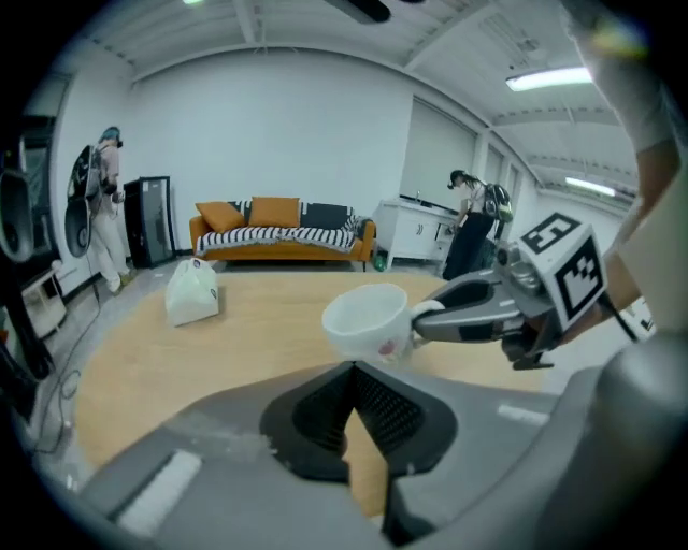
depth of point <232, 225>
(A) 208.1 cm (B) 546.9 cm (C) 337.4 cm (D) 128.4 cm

D

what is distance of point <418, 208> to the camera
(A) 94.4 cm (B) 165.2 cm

B

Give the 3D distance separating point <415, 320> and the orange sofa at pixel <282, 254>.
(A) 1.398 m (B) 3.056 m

A

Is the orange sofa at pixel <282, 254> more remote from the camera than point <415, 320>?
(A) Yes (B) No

A

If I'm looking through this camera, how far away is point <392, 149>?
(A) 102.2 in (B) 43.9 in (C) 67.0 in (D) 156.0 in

C

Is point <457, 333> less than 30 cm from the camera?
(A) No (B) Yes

B

